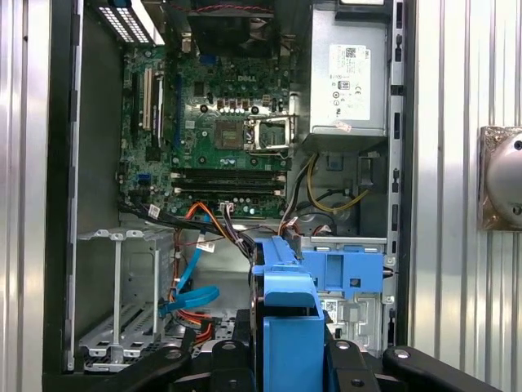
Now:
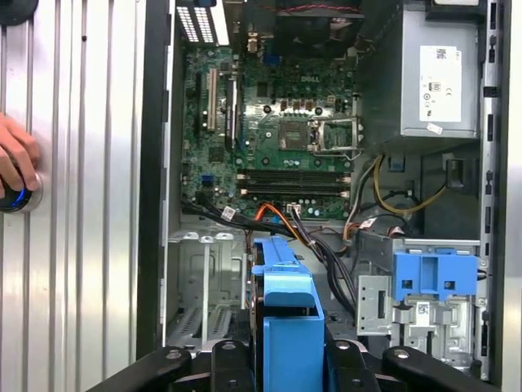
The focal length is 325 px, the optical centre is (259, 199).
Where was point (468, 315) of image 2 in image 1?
[376, 313]
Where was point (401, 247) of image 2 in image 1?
[309, 245]
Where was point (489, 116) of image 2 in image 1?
[396, 114]
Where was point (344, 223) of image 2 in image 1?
[279, 221]
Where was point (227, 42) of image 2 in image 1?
[162, 42]
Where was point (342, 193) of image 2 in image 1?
[275, 192]
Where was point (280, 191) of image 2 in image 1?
[215, 190]
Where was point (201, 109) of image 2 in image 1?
[138, 109]
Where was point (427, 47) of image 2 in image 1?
[337, 46]
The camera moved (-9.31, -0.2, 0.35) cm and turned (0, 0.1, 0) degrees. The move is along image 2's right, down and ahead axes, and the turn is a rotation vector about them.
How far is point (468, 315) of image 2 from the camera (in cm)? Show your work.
Same point in image 1: (376, 313)
Lens distortion: small
Corrected for the turn = (376, 313) rotated by (0, -0.1, 0) degrees = (375, 313)
Shift in x = 375 - 468 = -93 px
Pixels from centre = 375 - 259 = 116 px
Depth = (focal length * move right - pixels from centre * move ahead) / shift = (325 * (-9.31) - 116 * 0.35) / (-93) = (-3025.75 - 40.6) / (-93) = -3066.35 / (-93) = 33.0 cm
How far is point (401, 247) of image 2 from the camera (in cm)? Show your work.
Same point in image 1: (309, 245)
Lens distortion: small
Corrected for the turn = (309, 245) rotated by (0, -0.1, 0) degrees = (308, 245)
Shift in x = 308 - 401 = -93 px
Pixels from centre = 308 - 259 = 49 px
Depth = (focal length * move right - pixels from centre * move ahead) / shift = (325 * (-9.31) - 49 * 0.35) / (-93) = (-3025.75 - 17.15) / (-93) = -3042.9 / (-93) = 32.7 cm
